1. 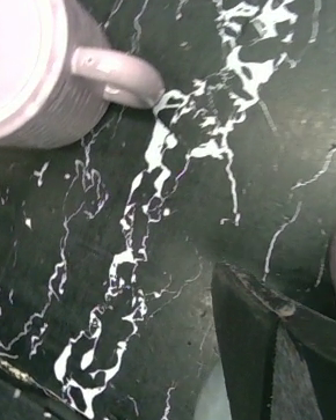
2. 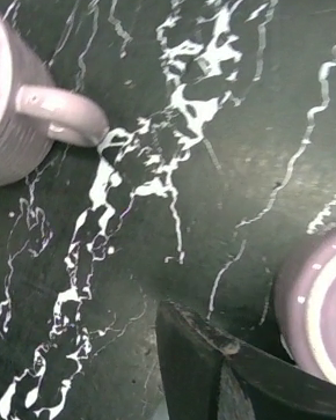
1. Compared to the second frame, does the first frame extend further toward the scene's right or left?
left
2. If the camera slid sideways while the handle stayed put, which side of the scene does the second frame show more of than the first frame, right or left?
right
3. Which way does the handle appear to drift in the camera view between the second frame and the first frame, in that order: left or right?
right
